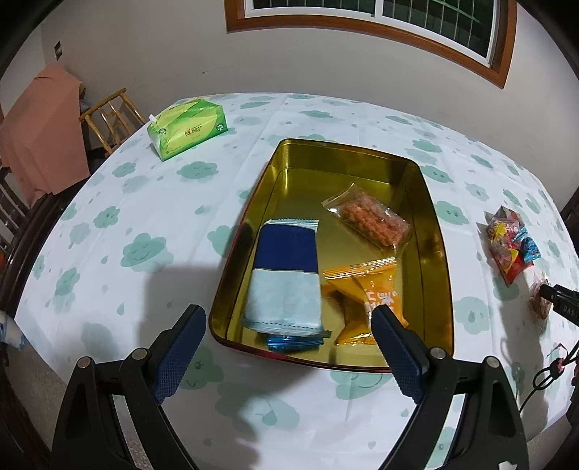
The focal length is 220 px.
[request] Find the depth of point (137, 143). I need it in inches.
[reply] 15.2 inches
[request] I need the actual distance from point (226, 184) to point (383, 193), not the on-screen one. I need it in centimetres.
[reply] 20.7 centimetres
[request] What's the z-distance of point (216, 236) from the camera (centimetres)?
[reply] 23.3 centimetres
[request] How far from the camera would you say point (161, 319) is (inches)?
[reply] 7.1 inches
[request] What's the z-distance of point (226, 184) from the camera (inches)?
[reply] 11.1 inches
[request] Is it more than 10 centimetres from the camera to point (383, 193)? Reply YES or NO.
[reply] YES
